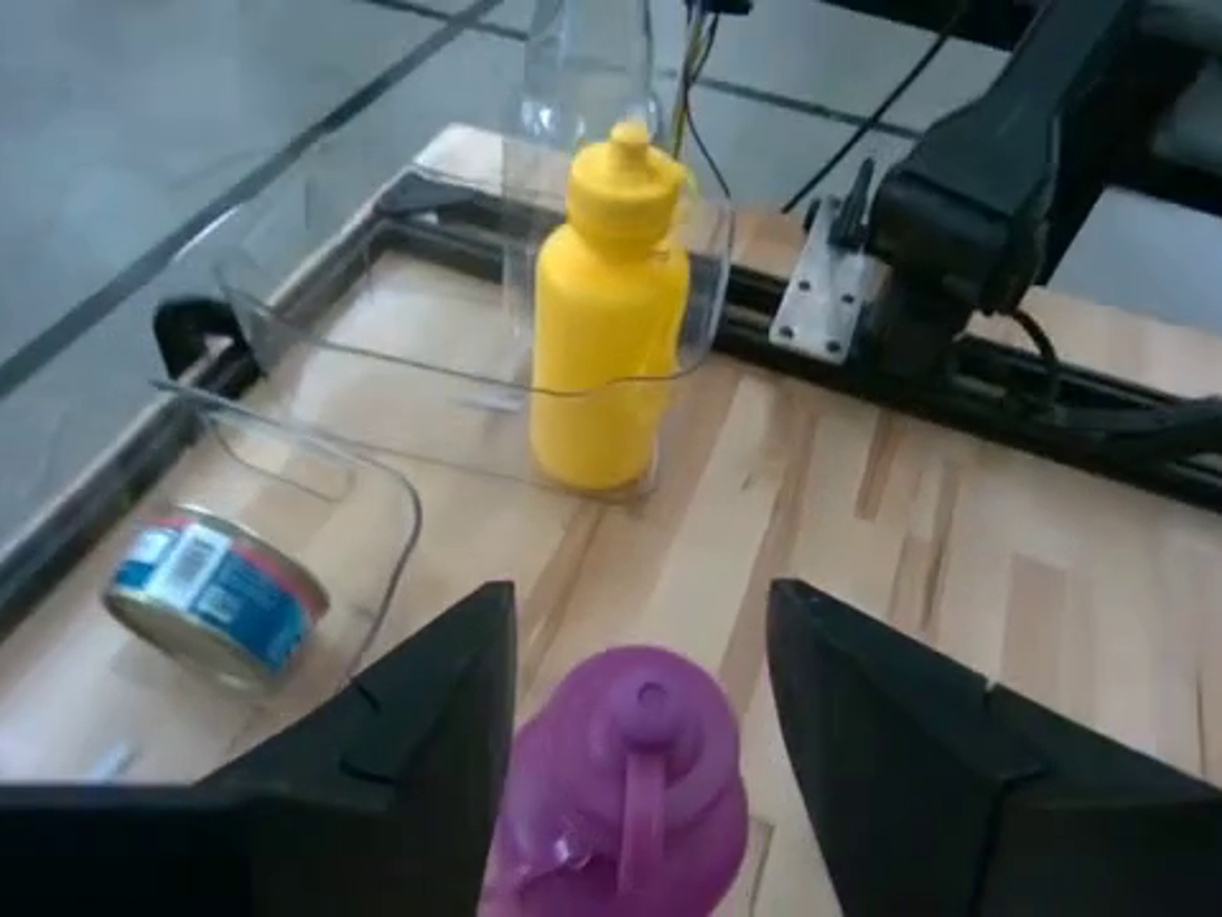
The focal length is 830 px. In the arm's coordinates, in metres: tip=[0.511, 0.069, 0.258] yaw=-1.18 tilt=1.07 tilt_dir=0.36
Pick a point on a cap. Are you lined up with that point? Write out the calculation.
Cap: at (637, 694)
Going straight down, the gripper lands at: (590, 855)
Error right in the image ~ 0.009 m
Error up in the image ~ 0.025 m
Image right, in the arm's axes = (cos(yaw), sin(yaw)) = (cos(-1.18), sin(-1.18)) = (0.381, -0.925)
Image up, in the arm's axes = (-sin(yaw), cos(yaw)) = (0.925, 0.381)
Move = error right * image right + error up * image up = 0.009 * (0.381, -0.925) + 0.025 * (0.925, 0.381) = (0.027, 0.001) m
Target = tip + move = (0.511, 0.069) + (0.027, 0.001) = (0.538, 0.070) m
Length of the move = sqrt(0.027**2 + 0.001**2) = 0.027 m
Lined up (within 0.02 m)? 0.027 >= 0.02, so no
